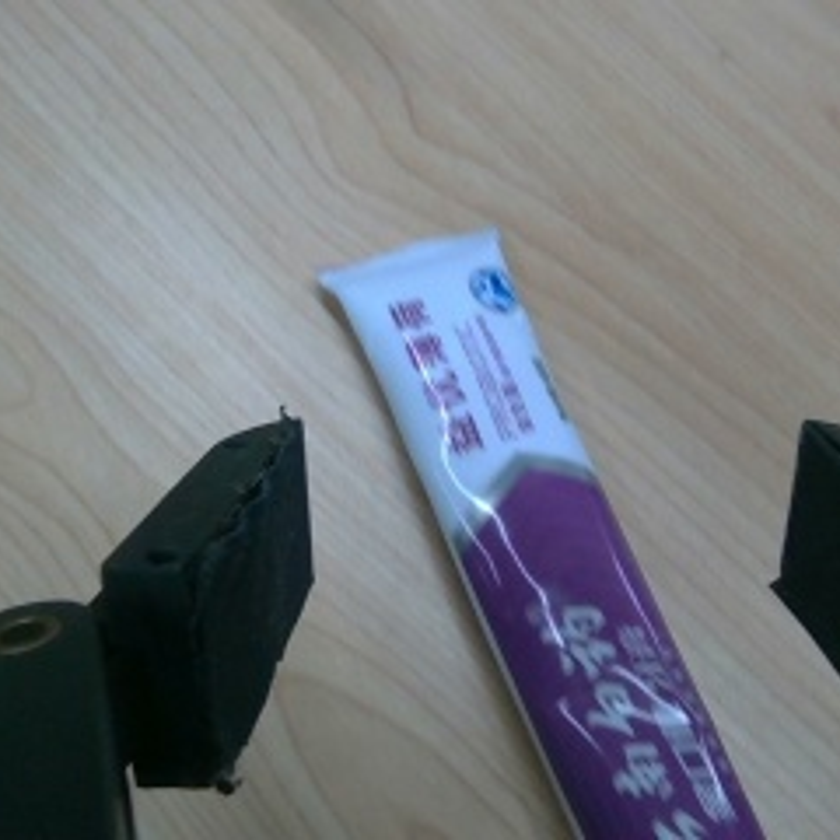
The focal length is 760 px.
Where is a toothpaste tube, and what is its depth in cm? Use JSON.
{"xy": [554, 586], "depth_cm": 14.8}
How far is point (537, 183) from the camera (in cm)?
20.8
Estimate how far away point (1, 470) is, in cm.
16.0
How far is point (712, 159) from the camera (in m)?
0.220
